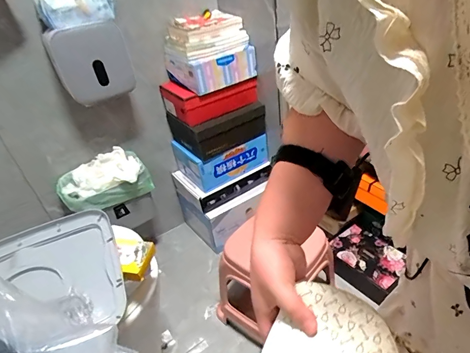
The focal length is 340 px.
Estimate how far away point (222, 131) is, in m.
1.225
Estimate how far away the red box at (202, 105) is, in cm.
122.6
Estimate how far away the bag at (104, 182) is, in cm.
110.5
